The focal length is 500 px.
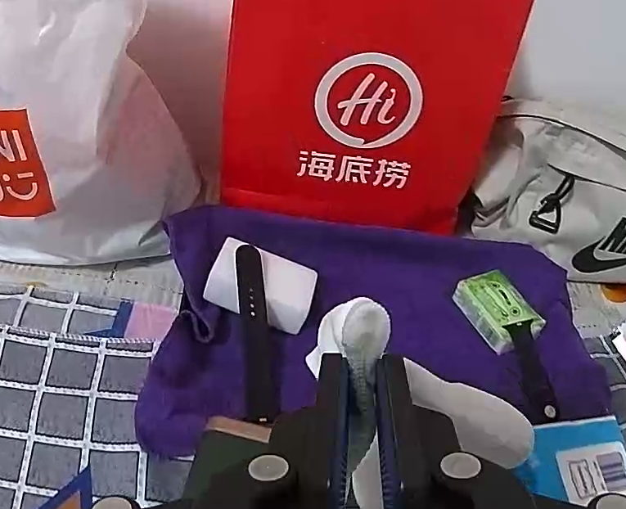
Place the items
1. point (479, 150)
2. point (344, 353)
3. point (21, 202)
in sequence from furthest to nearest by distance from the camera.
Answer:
point (479, 150), point (21, 202), point (344, 353)

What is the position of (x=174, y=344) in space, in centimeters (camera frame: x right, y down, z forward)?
(-9.4, 6.1, 32.8)

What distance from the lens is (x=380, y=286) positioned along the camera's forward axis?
1.475 feet

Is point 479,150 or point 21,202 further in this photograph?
point 479,150

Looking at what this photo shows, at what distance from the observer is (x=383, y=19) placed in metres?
0.337

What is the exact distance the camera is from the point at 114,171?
1.097 ft

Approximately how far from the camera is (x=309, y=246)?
1.492 ft

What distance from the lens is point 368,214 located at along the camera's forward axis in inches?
18.08

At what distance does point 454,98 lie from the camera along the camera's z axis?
0.382 m

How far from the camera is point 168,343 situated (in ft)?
1.073

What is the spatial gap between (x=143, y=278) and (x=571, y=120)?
1.358ft

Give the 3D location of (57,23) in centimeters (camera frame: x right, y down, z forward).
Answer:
(-15.8, -13.7, 25.3)

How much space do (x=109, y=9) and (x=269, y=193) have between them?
22.4 centimetres

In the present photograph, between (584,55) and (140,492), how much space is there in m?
0.597

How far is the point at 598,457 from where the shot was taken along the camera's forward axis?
0.282 meters

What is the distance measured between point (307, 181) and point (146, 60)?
0.209m

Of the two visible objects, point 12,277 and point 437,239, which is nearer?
point 12,277

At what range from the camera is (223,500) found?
0.068 meters

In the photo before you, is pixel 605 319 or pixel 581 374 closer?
pixel 581 374

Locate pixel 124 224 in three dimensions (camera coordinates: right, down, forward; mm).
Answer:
(-152, -23, 385)

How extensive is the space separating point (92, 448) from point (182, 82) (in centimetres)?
35.2

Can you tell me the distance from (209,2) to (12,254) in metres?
0.290

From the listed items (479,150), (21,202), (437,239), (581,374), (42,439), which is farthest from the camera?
(437,239)
